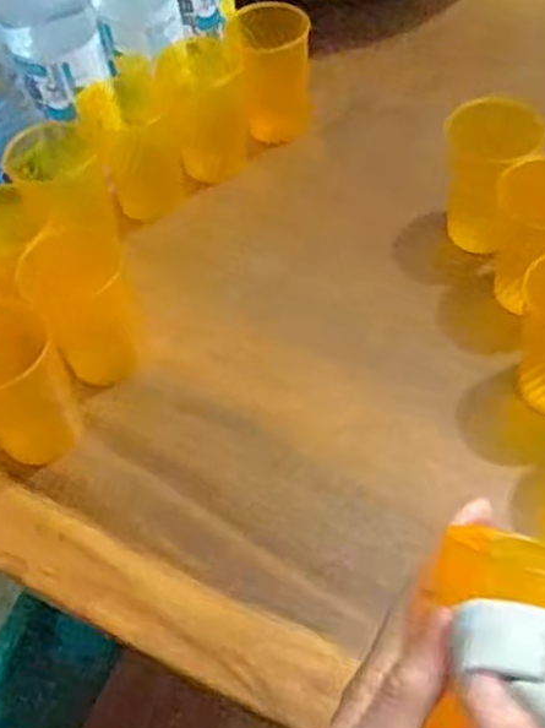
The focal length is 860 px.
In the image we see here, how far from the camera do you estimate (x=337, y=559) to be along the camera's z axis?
47.9 centimetres

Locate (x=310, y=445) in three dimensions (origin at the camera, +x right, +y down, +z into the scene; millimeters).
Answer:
(24, 50, 531)

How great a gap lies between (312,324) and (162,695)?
0.416 meters

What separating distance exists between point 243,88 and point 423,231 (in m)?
0.185

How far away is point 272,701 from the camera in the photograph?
447 millimetres

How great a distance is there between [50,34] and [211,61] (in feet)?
0.424

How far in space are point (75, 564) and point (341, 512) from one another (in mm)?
154

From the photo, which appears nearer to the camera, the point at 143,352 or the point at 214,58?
the point at 143,352

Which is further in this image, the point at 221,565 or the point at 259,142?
the point at 259,142

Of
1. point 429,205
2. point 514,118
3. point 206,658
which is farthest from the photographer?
point 429,205

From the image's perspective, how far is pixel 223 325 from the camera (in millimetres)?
609

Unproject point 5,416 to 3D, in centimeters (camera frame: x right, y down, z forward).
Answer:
(-16.1, 3.1, 52.7)

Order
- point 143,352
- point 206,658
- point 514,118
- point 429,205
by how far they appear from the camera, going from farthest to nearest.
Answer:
1. point 429,205
2. point 143,352
3. point 514,118
4. point 206,658

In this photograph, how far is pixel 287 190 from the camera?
0.679 m

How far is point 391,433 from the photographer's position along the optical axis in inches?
20.94

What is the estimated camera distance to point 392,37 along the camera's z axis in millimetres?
842

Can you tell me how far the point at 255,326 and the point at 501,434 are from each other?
0.617 ft

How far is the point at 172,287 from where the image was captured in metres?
0.623

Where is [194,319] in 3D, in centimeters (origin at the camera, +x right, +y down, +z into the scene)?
(-5.5, -3.2, 60.9)

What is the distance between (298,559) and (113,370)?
18.8 cm

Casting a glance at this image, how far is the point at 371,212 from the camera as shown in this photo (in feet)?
2.163

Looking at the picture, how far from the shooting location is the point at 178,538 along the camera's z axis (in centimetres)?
50.1

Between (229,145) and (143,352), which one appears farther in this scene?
(229,145)
